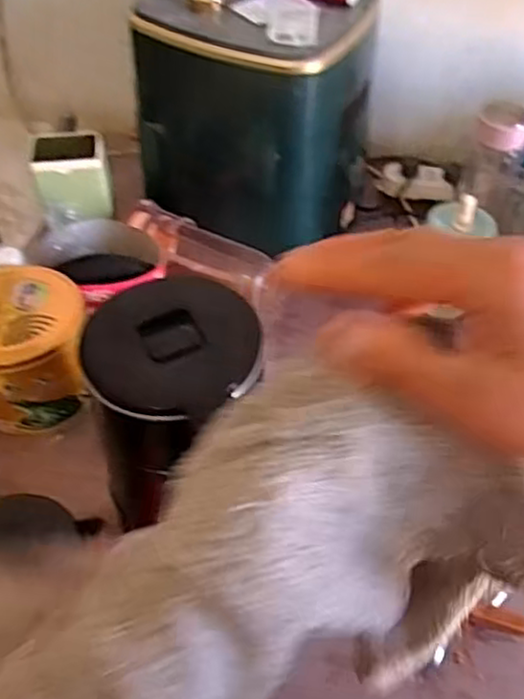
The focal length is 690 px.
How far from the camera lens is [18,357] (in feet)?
2.347

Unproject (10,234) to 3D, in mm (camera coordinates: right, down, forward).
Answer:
(-462, -210, 1344)

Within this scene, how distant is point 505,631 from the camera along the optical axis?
2.028 feet

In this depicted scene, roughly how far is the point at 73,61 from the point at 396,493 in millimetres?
1000

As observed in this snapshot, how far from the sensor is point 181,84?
0.884 m

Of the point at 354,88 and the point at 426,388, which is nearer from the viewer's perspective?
the point at 426,388

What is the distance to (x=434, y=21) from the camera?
3.201ft

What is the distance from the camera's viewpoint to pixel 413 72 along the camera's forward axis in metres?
1.014

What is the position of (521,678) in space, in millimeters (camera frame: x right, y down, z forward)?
(233, 295, 592)

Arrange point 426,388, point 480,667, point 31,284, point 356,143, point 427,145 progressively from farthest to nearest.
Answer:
point 427,145, point 356,143, point 31,284, point 480,667, point 426,388

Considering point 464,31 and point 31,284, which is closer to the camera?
point 31,284

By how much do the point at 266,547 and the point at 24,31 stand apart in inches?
41.46

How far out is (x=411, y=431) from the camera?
0.868 ft

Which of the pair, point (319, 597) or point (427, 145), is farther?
point (427, 145)

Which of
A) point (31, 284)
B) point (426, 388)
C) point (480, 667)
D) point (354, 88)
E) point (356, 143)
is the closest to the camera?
point (426, 388)

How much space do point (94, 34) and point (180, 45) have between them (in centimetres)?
34.5

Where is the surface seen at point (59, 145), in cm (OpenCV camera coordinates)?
(-24.5, -24.9, 89.2)

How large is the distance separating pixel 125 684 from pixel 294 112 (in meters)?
0.667

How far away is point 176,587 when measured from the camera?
0.251m

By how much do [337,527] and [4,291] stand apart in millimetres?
572

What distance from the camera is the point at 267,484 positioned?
246mm

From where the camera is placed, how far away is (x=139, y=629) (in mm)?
256

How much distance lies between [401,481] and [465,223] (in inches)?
23.08
